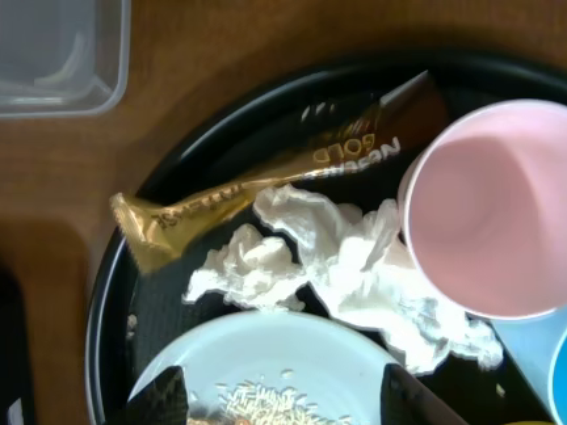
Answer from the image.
Prompt: How far must you still advance to be level with the white tissue located at [326, 269]? Say it as you would aloud.
Response: One hundred six millimetres

Prompt: How far must you still advance to be level with the gold foil wrapper located at [260, 184]? Say it as you would aloud.
Response: One hundred twenty-two millimetres

Prompt: How far must you still advance to be level with the pink cup located at [519, 210]? Say it as you would aloud.
Response: One hundred sixteen millimetres

Prompt: How far must you still advance to be level with the grey plate located at [260, 361]? Say it as you would aloud.
Response: One hundred twenty millimetres

Prompt: Move the end effector until it points at the gold foil wrapper located at [260, 184] — how far in each direction, sideways and vertical? Say it as you would aloud.
Response: Left: twelve millimetres, then up: six millimetres

Prompt: The pink cup located at [519, 210], left or right of the fingertips, and how much? Say it as you would aloud.
Response: Right: one hundred ten millimetres

Prompt: Where does the white tissue located at [326, 269] sit laterally compared with the fingertips? Say it as you would aloud.
Response: Right: nineteen millimetres

Prompt: so is the grey plate located at [260, 361] left of the tool tip or what
Response: Yes

